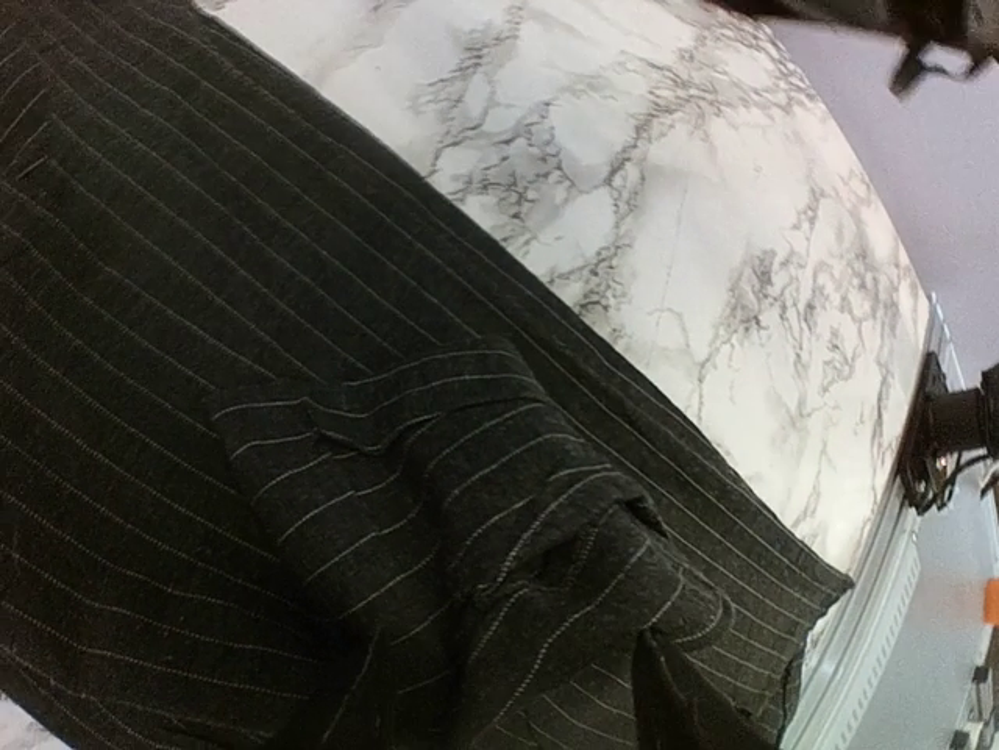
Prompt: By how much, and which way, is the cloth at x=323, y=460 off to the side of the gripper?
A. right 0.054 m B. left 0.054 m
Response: B

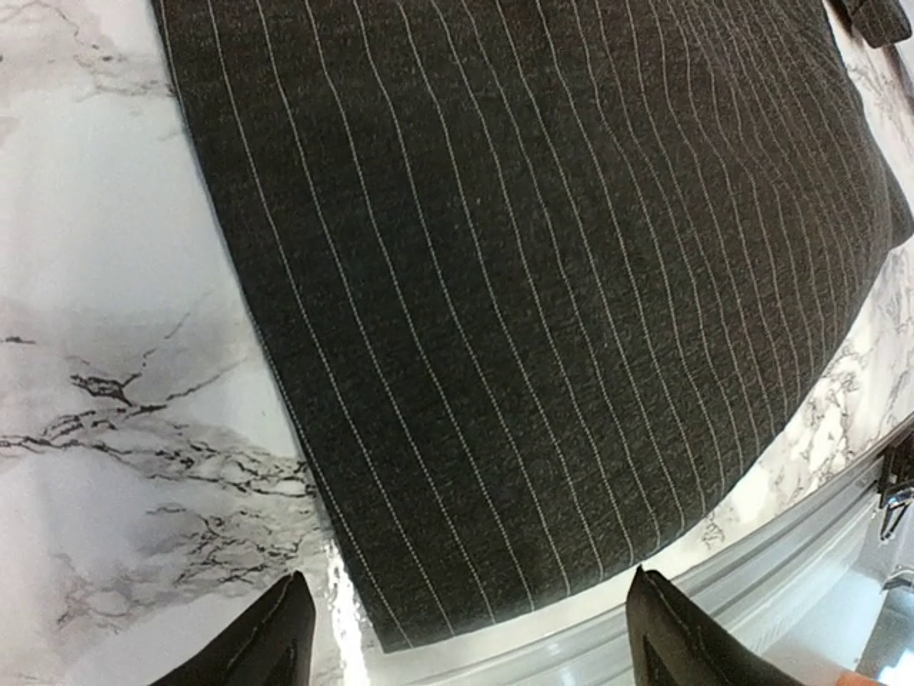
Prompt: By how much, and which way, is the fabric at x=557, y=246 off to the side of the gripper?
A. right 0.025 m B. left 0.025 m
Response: A

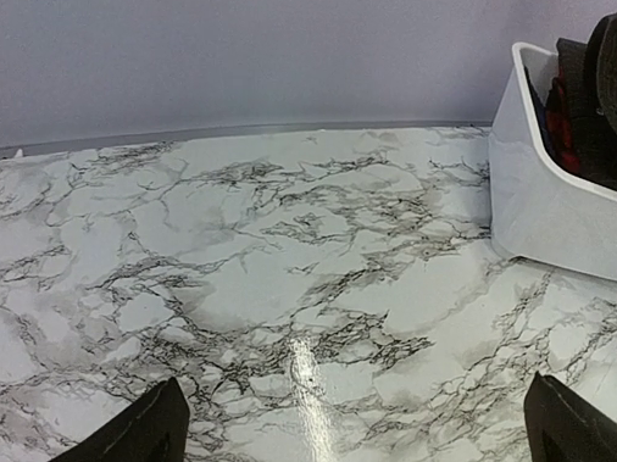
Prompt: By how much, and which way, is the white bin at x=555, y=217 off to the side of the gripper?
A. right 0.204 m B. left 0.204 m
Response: A

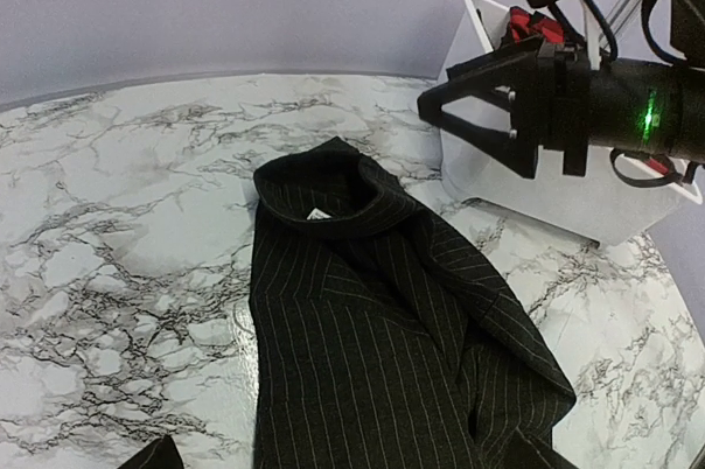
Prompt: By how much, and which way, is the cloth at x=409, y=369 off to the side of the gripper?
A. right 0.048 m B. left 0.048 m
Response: A

